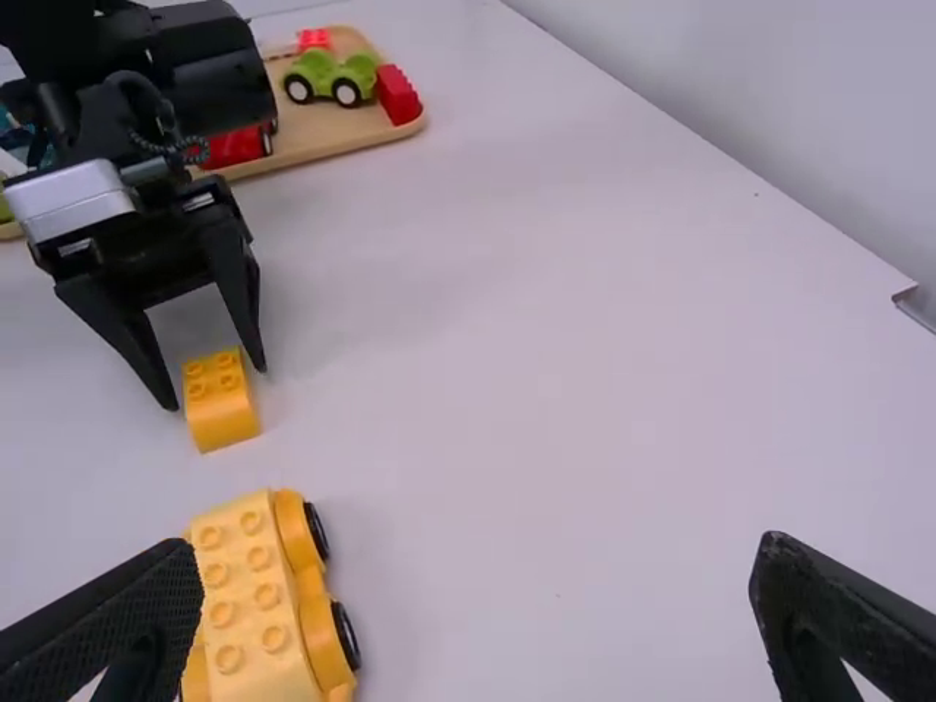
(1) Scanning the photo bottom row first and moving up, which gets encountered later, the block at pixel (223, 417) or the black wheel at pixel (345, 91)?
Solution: the black wheel
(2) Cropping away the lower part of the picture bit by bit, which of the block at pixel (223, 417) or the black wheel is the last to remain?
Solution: the black wheel
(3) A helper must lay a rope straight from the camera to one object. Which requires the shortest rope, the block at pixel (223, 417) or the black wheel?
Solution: the block
